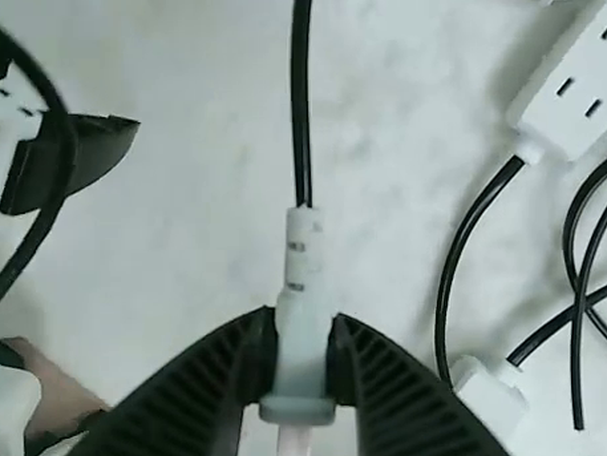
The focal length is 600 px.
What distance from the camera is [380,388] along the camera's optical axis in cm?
10.5

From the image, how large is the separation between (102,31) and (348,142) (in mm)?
99

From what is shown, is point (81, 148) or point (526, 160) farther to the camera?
point (526, 160)

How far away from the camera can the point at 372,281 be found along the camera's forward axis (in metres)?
0.232

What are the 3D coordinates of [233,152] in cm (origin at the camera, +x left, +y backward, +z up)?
(2.7, -23.0, 2.9)

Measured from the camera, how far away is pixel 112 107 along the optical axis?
23.2cm

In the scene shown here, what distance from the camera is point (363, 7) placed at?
0.707 ft

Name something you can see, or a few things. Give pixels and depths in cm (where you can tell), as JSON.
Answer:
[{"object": "white rectangular outlet socket block", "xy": [585, 80], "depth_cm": 19.2}, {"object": "black cord", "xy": [302, 91]}, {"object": "white two-prong plug", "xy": [296, 376], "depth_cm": 12.3}]

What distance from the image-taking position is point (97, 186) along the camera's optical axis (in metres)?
0.238

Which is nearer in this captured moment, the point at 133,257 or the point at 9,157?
the point at 9,157

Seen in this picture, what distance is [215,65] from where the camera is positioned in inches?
8.85

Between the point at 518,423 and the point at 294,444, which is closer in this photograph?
the point at 294,444

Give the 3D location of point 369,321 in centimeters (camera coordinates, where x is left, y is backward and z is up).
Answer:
(-2.6, -23.5, -3.7)

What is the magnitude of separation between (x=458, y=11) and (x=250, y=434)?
18.2 centimetres

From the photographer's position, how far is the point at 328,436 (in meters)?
0.244

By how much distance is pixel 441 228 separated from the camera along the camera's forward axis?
8.88 inches

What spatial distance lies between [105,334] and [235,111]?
0.106 meters

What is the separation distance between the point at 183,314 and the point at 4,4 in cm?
13.3
